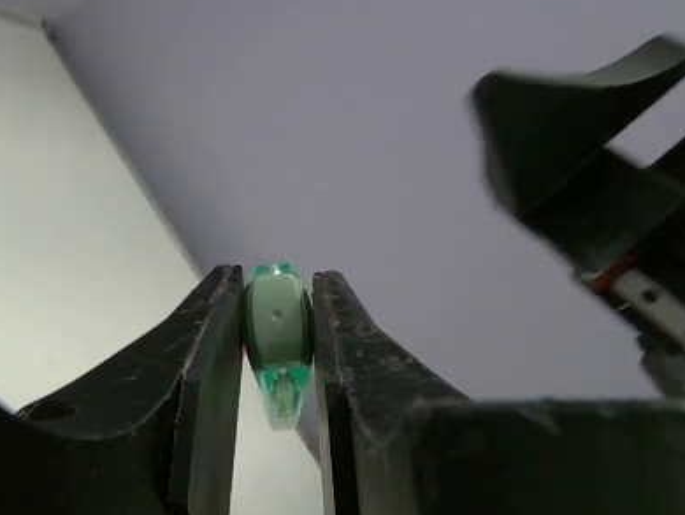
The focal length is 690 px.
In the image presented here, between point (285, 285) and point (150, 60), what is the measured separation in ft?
2.76

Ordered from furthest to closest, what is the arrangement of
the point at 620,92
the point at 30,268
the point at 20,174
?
1. the point at 20,174
2. the point at 30,268
3. the point at 620,92

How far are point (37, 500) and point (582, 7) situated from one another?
31.98 inches

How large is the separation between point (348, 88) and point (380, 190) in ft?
0.43

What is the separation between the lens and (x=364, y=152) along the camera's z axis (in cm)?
82.9

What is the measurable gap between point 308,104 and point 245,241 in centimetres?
19.2

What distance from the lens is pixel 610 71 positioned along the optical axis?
273 millimetres

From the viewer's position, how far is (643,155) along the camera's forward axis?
73.2 cm

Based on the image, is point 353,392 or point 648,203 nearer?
point 353,392

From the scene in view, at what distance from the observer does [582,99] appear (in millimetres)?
256

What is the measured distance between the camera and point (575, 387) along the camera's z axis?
2.597ft

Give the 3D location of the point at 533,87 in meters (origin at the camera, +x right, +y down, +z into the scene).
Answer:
(0.066, -0.059, 0.237)

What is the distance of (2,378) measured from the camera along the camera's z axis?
0.48 metres

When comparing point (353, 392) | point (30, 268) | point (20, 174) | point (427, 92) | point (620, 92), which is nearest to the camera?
point (353, 392)

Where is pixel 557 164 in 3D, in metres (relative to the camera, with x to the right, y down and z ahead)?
(0.084, -0.037, 0.271)

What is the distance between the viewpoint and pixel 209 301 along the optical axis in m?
0.12

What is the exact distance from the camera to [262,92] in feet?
2.80

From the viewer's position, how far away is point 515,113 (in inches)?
9.45

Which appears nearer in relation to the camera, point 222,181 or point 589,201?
point 589,201

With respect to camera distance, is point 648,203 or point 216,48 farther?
point 216,48

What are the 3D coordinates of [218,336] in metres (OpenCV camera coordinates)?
(-0.019, 0.012, 0.104)

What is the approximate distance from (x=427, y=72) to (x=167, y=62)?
1.130 feet

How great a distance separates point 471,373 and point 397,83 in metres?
0.35
